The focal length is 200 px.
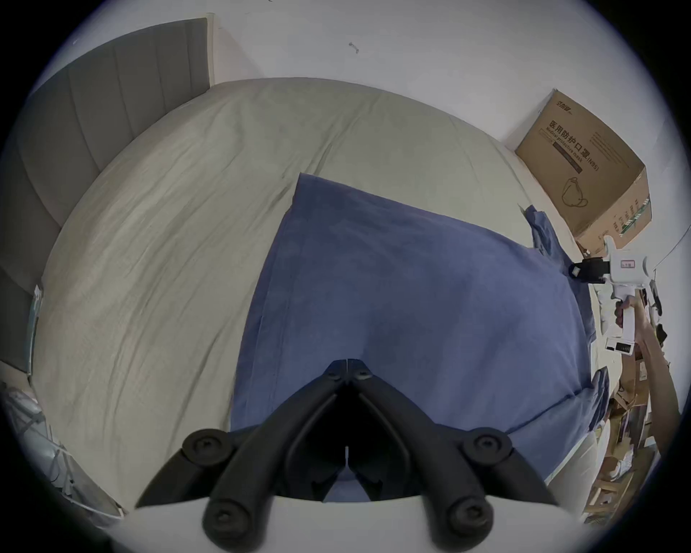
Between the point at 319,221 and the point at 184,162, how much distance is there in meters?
0.25

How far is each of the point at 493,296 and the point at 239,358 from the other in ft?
0.85

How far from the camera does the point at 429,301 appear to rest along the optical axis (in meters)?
0.18

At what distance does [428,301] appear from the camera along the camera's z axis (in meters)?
0.18

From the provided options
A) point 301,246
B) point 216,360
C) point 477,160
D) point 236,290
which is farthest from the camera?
point 477,160

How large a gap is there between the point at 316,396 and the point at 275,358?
7.2 centimetres

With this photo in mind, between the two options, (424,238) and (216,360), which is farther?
(424,238)

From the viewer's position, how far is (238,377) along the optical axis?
0.402ft

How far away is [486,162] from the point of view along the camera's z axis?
0.41m

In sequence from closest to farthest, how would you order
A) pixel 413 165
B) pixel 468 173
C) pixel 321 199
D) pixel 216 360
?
1. pixel 216 360
2. pixel 321 199
3. pixel 413 165
4. pixel 468 173

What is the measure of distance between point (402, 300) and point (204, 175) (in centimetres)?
28.1

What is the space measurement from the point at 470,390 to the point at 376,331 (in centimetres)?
11.0

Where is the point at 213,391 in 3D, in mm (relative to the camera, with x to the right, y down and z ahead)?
(-96, 83, 114)

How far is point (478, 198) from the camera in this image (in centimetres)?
29.3

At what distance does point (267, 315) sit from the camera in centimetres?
14.6

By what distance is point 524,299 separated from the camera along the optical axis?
20.3 centimetres

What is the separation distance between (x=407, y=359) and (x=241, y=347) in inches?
5.03

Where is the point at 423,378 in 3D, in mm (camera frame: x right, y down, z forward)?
(62, 82, 145)

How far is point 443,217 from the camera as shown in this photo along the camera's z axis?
0.777 feet

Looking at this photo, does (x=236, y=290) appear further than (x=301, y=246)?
No

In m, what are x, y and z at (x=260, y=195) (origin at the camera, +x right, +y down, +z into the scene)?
(-0.093, -0.090, 0.200)

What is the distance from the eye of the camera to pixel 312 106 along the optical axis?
1.162ft
